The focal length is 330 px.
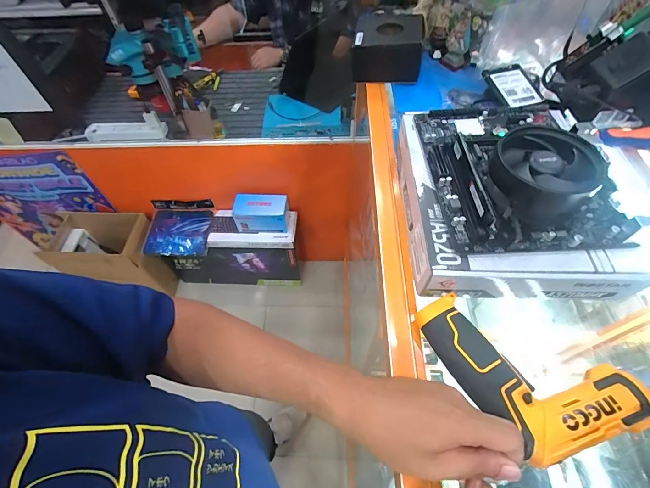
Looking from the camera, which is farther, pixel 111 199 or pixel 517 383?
pixel 111 199

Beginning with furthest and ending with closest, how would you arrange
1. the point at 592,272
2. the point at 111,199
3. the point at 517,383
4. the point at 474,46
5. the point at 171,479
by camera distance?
the point at 111,199 > the point at 474,46 > the point at 592,272 > the point at 517,383 > the point at 171,479

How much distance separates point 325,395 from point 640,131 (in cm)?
60.1

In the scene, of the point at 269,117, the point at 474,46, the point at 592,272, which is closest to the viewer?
the point at 592,272

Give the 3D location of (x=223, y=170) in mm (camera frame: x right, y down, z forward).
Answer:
(-385, -277, 1214)

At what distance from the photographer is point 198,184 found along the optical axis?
1.268m

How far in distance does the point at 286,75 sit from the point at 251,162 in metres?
0.399

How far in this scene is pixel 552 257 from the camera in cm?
33.9

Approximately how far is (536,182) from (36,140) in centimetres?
150.5

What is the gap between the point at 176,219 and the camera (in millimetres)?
1367

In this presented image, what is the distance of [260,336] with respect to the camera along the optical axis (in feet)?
1.089

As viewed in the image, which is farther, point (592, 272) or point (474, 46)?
point (474, 46)

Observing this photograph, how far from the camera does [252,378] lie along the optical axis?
1.011 ft

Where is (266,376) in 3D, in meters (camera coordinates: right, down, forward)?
(-0.055, 0.123, 0.303)

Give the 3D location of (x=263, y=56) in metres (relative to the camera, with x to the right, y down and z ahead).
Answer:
(-0.280, -0.846, 1.457)

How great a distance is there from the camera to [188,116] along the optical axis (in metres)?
1.050

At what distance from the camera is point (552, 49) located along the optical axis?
59.6cm

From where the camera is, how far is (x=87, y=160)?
116.6 centimetres

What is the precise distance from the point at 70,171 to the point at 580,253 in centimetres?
154.1

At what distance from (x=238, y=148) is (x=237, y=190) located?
239 mm

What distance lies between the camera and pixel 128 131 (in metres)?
1.109

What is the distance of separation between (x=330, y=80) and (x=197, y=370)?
1.460m

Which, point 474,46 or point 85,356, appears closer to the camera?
point 85,356
